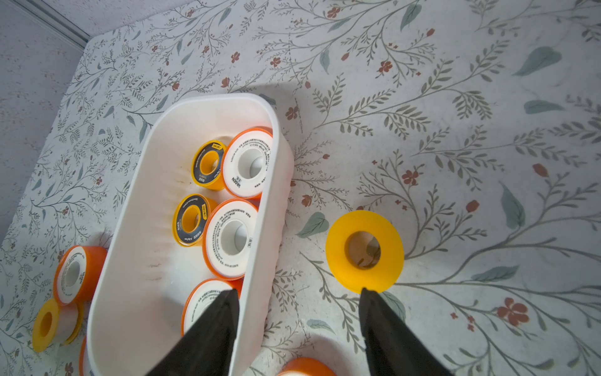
If the plain yellow spool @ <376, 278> were picked up and set down at the white storage box @ <153, 270>, it would have traveled across the image to the left.
Camera depth of the plain yellow spool relative to the white storage box @ <153, 270>: closer.
